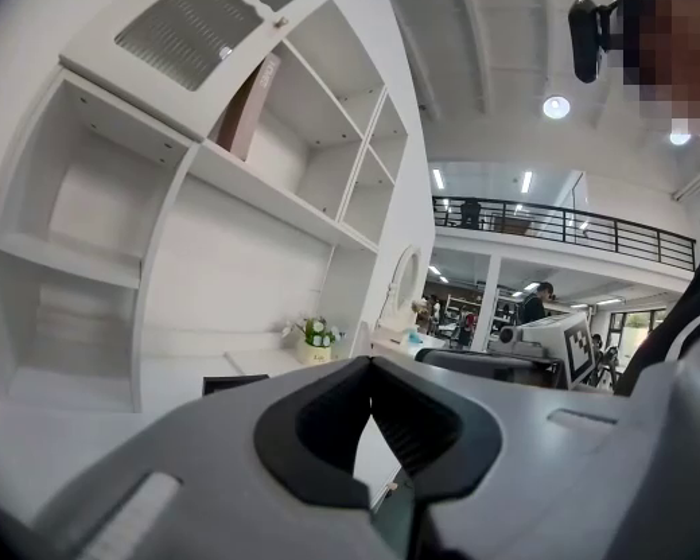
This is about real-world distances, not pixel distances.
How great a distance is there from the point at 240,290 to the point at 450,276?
210.51 inches

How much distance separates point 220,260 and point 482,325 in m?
4.16

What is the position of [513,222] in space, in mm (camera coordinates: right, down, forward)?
(3613, -1218, 3552)

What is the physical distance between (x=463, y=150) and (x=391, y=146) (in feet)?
16.15

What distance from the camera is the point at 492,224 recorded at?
372.0 cm

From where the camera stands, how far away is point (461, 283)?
16.085ft

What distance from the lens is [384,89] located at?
60.9 centimetres

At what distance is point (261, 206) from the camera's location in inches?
24.05

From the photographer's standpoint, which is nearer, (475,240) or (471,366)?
(471,366)

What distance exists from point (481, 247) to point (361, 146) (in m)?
4.21

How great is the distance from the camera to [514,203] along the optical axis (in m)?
3.56

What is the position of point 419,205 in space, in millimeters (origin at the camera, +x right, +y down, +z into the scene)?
(712, -771, 1925)

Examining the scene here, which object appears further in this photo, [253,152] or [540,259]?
[540,259]

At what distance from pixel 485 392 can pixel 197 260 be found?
690 millimetres

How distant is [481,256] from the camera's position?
3.89 metres

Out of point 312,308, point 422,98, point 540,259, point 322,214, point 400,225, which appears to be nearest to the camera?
point 322,214

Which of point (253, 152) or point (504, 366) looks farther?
point (253, 152)

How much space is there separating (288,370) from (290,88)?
0.89 meters

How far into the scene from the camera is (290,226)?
769 mm

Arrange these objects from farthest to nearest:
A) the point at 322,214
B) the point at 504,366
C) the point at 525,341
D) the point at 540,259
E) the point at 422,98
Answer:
the point at 422,98
the point at 540,259
the point at 322,214
the point at 525,341
the point at 504,366

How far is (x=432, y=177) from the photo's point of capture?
15.984 ft

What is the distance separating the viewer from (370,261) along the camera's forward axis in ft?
2.81

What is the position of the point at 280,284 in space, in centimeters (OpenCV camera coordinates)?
(-27.5, 2.1, 79.6)
